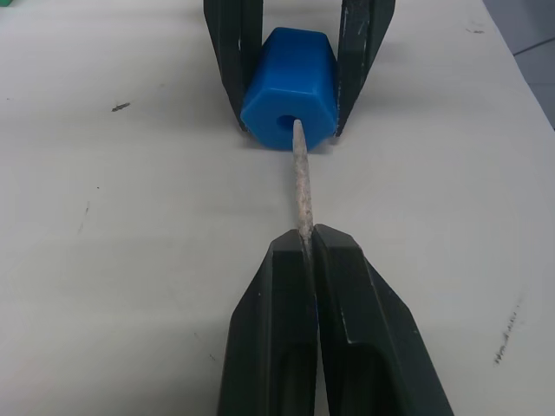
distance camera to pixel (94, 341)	10 cm
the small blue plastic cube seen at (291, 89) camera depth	10 cm
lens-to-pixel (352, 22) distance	10 cm
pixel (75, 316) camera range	10 cm
